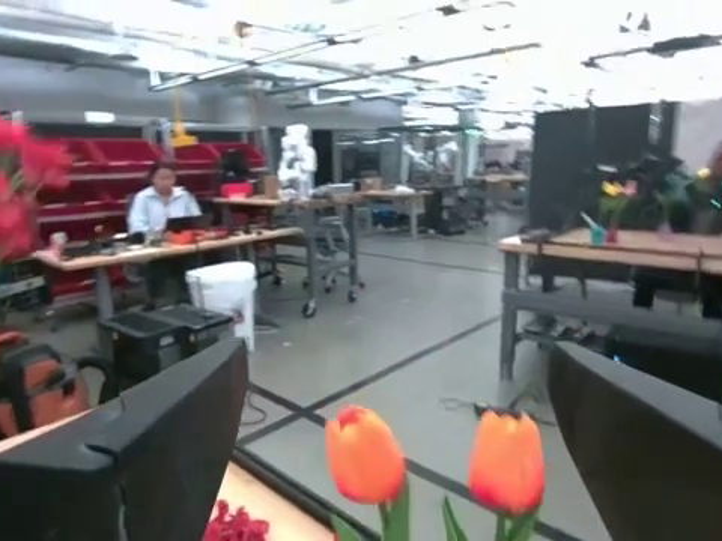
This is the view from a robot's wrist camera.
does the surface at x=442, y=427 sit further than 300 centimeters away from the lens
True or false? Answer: false
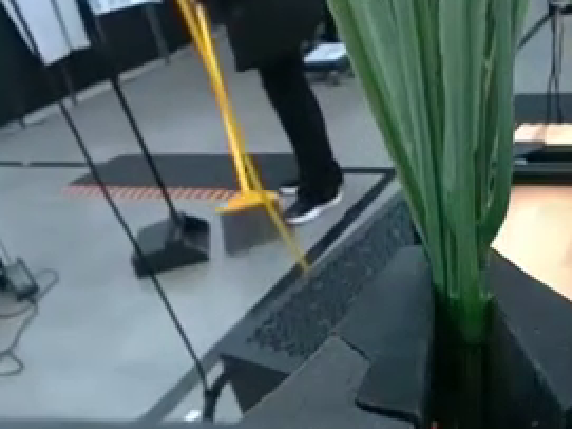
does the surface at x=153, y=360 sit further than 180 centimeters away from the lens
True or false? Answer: true
